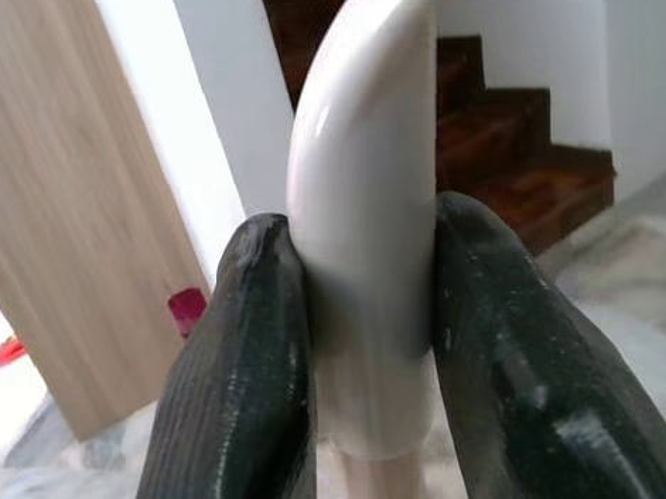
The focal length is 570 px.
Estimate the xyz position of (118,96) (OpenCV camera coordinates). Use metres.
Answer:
(-0.453, -0.322, 1.178)

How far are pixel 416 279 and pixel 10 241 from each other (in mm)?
1253

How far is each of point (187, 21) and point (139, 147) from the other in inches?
17.92

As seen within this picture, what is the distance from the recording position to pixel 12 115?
1.09 m

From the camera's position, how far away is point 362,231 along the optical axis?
0.07m

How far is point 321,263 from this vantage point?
79 mm

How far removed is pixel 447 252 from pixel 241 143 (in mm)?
866

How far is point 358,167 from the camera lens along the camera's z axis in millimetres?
70

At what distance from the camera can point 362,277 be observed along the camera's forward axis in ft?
0.26

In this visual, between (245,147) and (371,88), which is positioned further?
(245,147)

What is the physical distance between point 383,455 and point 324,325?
0.03m

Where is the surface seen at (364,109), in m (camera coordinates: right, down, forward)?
(0.003, -0.016, 0.066)

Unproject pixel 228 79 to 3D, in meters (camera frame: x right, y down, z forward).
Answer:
(-0.164, -0.265, 0.880)

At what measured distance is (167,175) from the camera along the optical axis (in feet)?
4.09

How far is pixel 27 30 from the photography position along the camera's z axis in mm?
1072

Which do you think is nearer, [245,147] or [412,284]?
[412,284]

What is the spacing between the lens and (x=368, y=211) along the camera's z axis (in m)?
0.07

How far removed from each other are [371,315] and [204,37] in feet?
2.82

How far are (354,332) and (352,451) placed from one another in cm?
2.9

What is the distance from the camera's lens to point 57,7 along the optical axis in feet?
3.57
